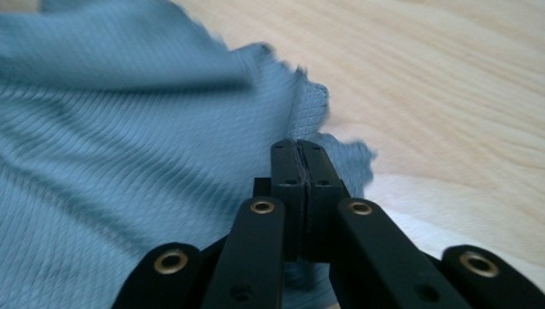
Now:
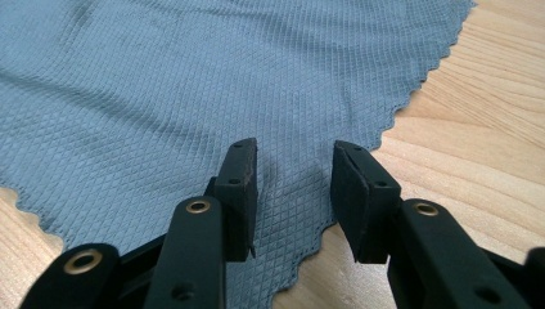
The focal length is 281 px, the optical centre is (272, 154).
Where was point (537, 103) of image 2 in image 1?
[527, 155]
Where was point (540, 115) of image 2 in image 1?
[528, 170]
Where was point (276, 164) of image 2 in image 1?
hidden
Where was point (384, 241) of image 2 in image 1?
on the gripper
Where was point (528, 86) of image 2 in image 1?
[520, 133]
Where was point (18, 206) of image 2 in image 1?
out of view
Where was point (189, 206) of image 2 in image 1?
on the gripper
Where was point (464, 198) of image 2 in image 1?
hidden
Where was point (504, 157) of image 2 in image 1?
[486, 224]
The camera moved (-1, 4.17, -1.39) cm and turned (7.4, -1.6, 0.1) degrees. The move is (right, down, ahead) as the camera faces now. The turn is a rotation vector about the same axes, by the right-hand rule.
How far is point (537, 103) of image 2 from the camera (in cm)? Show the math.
Match in image 1: (527, 155)
Lens distortion: small
Corrected for the turn = (527, 155) rotated by (-7.4, 1.6, -0.1) degrees = (544, 192)
Parallax in y = 192 - 103 = 89 px
Pixels from centre = 192 - 154 = 38 px
Depth = (focal length × move down - pixels from centre × move ahead) / parallax = (281 × 4.17 - 38 × (-1.39)) / 89 = (1171.77 - (-52.82)) / 89 = 1224.59 / 89 = 13.8 cm
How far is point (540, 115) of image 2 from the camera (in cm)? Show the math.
Match in image 1: (528, 170)
Lens distortion: small
Corrected for the turn = (528, 170) rotated by (-7.4, 1.6, -0.1) degrees = (547, 207)
Parallax in y = 207 - 115 = 92 px
Pixels from centre = 207 - 154 = 53 px
Depth = (focal length × move down - pixels from centre × move ahead) / parallax = (281 × 4.17 - 53 × (-1.39)) / 92 = (1171.77 - (-73.67)) / 92 = 1245.44 / 92 = 13.5 cm
